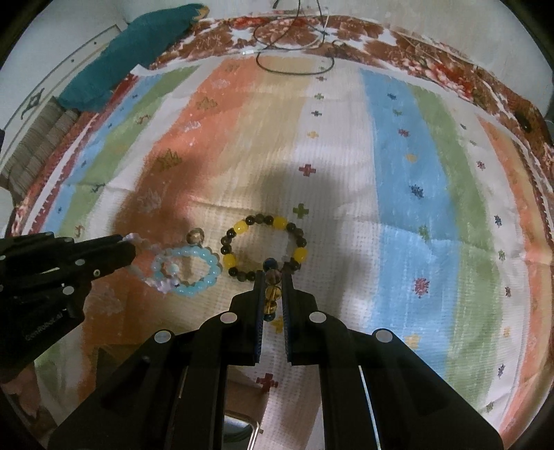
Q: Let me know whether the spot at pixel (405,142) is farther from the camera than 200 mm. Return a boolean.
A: True
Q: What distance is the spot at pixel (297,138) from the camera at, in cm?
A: About 26.0 cm.
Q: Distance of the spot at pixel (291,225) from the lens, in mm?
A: It's roughly 208 mm from the lens.
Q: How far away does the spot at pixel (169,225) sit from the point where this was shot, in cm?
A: 22.2 cm, roughly.
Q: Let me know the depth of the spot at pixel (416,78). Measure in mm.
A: That's 350 mm.
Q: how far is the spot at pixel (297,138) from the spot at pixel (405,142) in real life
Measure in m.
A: Close to 0.163 m.
